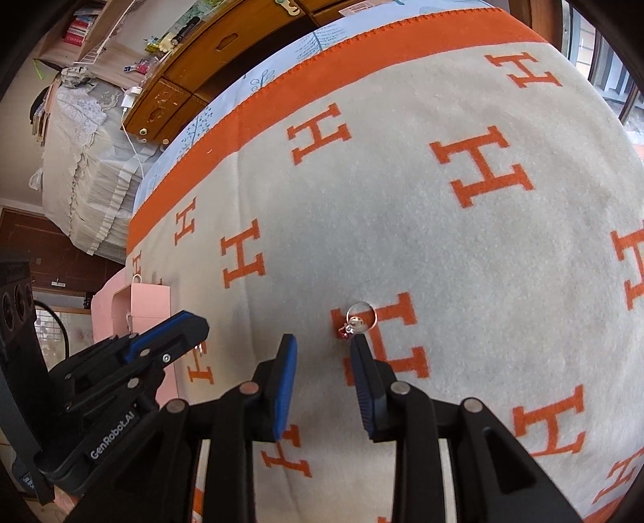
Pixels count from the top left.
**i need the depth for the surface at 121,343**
12.5 centimeters

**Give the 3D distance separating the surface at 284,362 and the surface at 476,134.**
15.5 centimeters

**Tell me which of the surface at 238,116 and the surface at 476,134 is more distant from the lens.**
the surface at 238,116

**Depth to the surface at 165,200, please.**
28.0 centimeters

